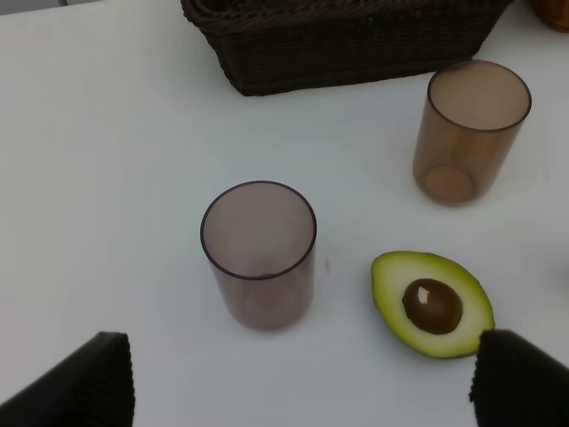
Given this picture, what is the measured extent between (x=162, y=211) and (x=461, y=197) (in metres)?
0.248

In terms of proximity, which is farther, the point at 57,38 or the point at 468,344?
the point at 57,38

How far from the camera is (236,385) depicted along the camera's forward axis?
0.379m

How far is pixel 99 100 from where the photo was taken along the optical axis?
1.750 ft

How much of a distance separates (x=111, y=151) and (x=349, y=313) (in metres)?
0.262

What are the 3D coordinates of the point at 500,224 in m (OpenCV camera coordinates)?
(0.175, 0.011, 0.441)

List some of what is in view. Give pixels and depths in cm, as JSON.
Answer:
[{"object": "halved avocado", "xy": [433, 302], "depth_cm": 35.6}, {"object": "bench", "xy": [116, 178], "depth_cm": 48.1}, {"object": "dark basket", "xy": [338, 40], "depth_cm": 47.9}]

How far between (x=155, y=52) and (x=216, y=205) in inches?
11.61

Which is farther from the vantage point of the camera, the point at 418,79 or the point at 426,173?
the point at 418,79

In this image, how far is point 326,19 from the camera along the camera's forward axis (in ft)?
1.466

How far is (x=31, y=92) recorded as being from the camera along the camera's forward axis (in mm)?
542

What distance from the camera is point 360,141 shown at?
0.494 metres

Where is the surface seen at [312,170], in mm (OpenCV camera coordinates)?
(25, -36, 479)

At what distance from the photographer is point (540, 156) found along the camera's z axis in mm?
477

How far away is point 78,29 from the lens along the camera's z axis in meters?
0.593

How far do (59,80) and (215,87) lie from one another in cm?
16.0

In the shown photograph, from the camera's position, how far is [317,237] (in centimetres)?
44.1

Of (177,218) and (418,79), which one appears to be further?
(418,79)
